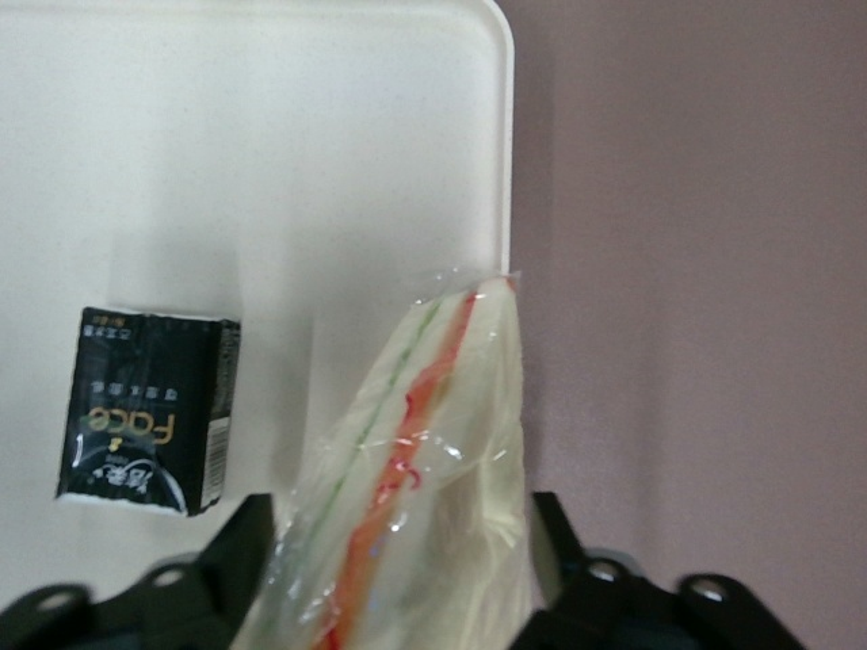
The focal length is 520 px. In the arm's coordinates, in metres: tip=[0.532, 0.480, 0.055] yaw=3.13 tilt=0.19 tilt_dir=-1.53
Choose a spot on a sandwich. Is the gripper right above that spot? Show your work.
Sandwich: at (407, 459)
Going straight down, the gripper lands at: (406, 504)
Error right in the picture ≈ 0.001 m
Error up in the picture ≈ 0.014 m
Picture right, in the arm's axes = (cos(yaw), sin(yaw)) = (cos(3.13), sin(3.13)) = (-1.000, 0.012)
Picture up, in the arm's axes = (-sin(yaw), cos(yaw)) = (-0.012, -1.000)
Move = error right × picture right + error up × picture up = 0.001 × (-1.000, 0.012) + 0.014 × (-0.012, -1.000) = (-0.001, -0.014) m
Goal = tip + move = (0.532, 0.480) + (-0.001, -0.014) = (0.531, 0.466) m
Distance to move = √((-0.001)² + (-0.014)²) = 0.014 m
Lined up (within 0.02 m)? 0.014 < 0.02, so yes
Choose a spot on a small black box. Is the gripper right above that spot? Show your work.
Small black box: at (148, 412)
Going straight down, the gripper lands at: (406, 504)
Error right in the picture ≈ -0.097 m
Error up in the picture ≈ 0.026 m
Picture right, in the arm's axes = (cos(yaw), sin(yaw)) = (cos(3.13), sin(3.13)) = (-1.000, 0.012)
Picture up, in the arm's axes = (-sin(yaw), cos(yaw)) = (-0.012, -1.000)
Move = error right × picture right + error up × picture up = -0.097 × (-1.000, 0.012) + 0.026 × (-0.012, -1.000) = (0.097, -0.027) m
Goal = tip + move = (0.532, 0.480) + (0.097, -0.027) = (0.629, 0.453) m
Distance to move = √(0.097² + (-0.027)²) = 0.101 m
Lined up (within 0.02 m)? 0.101 ≥ 0.02, so no
